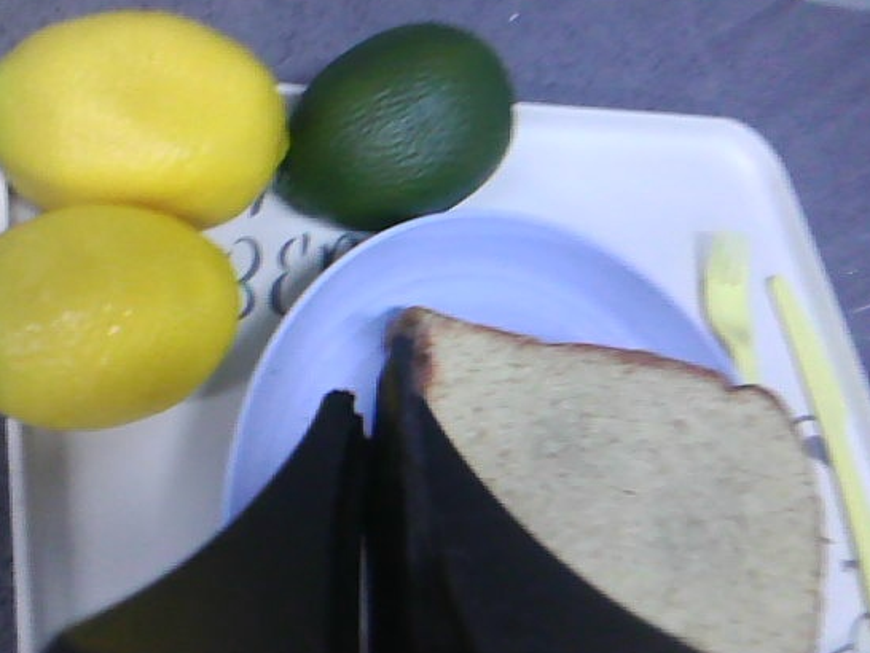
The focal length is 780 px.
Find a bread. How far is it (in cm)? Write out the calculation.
Position in the image: (662, 475)
Edges: (416, 308), (820, 583)
Size in the image = sqrt((820 - 416)^2 + (583 - 308)^2) = 489 px
Actual size: about 15.3 cm
Distance from the camera = focal length * actual size / size in the image = 780 * 15.3 / 489 = 24.4 cm
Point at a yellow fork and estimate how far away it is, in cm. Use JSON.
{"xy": [725, 271], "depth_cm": 37.6}
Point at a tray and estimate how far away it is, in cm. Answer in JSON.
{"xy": [110, 505], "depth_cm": 21.8}
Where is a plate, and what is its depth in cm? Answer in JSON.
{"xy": [520, 274], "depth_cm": 31.8}
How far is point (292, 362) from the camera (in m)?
0.252
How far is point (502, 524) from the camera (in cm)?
7.9
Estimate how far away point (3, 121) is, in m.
0.194
